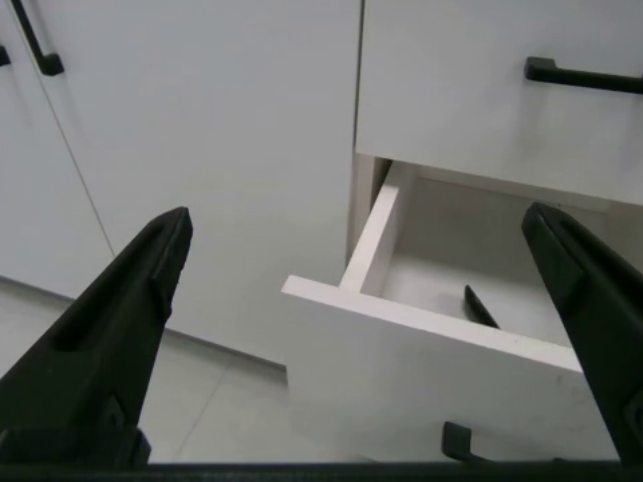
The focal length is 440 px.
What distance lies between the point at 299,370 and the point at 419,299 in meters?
0.214

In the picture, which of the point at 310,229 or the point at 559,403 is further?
the point at 310,229

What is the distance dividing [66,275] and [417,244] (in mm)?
594

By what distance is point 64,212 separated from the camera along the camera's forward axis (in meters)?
0.654

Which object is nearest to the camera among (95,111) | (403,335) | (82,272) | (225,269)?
(403,335)

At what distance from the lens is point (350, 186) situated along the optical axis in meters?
0.472

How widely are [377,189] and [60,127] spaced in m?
0.400

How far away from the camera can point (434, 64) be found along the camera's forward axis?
1.226 ft

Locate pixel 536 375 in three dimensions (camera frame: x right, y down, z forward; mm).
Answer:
(140, 88, 284)

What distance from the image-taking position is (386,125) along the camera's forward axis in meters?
0.419

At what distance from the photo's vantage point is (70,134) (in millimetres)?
555

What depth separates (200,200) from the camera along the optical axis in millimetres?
551

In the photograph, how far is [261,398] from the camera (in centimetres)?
73.2

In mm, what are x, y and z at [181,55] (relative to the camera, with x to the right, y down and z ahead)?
(-140, -184, 441)

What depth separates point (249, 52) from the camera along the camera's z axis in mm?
417

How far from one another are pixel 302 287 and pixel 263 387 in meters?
0.495

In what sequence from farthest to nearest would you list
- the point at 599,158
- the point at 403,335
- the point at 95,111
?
the point at 95,111 > the point at 599,158 > the point at 403,335

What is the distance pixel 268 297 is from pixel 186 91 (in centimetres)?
29.3

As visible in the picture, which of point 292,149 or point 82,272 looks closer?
point 292,149

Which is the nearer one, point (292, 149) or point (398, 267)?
point (292, 149)

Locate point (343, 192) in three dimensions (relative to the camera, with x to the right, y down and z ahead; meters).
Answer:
(0.023, -0.052, 0.478)

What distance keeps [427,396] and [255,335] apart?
39.7cm

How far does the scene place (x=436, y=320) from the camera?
292 mm
